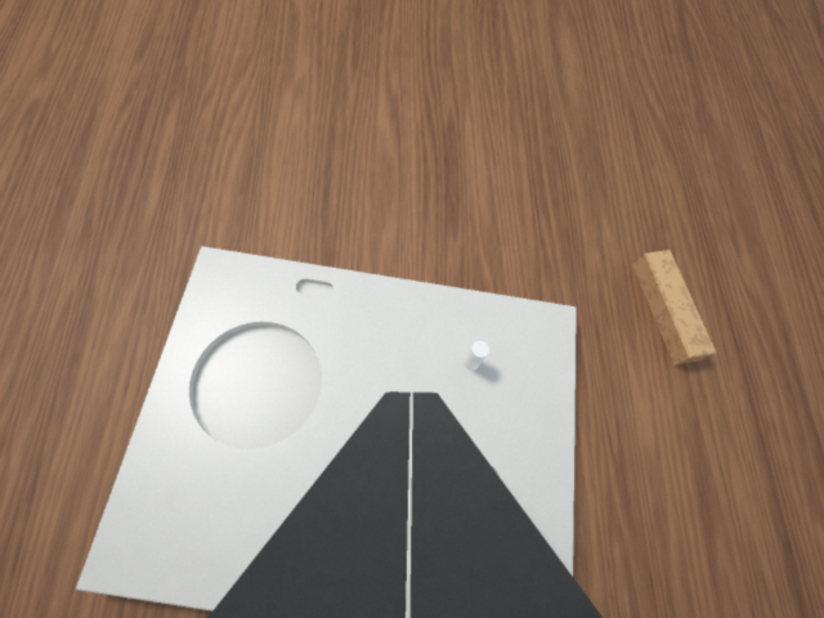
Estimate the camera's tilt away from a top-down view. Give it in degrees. 23 deg
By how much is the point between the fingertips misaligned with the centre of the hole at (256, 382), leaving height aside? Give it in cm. 6 cm
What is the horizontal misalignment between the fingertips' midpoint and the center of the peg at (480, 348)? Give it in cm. 4 cm
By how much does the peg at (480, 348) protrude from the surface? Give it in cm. 2 cm
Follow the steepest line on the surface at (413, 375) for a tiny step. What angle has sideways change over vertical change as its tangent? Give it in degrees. 90 deg
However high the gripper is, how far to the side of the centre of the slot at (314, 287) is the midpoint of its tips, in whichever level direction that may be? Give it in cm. 7 cm
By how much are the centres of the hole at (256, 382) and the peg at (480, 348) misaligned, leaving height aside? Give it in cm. 9 cm
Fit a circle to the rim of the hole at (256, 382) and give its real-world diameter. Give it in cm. 5 cm
